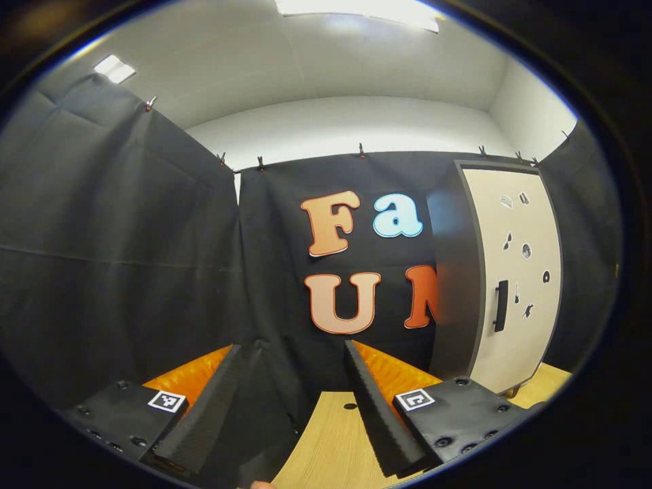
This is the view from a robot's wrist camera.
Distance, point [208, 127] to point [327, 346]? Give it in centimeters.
251.5 centimeters
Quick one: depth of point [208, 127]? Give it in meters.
1.778 meters
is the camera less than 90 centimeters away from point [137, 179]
yes
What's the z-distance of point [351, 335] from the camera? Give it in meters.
0.928 meters
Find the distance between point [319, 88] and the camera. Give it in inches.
61.6 inches
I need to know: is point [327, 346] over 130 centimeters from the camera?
no
